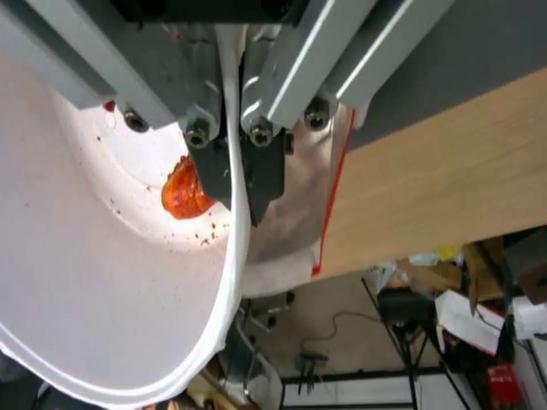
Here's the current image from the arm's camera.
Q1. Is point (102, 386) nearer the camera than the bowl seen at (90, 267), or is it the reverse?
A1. point (102, 386)

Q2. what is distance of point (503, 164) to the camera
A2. 0.438 metres

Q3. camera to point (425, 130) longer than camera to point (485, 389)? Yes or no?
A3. no

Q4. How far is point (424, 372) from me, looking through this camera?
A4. 2.295 metres

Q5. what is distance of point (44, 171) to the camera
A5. 0.215 metres

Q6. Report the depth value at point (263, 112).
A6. 0.091 metres

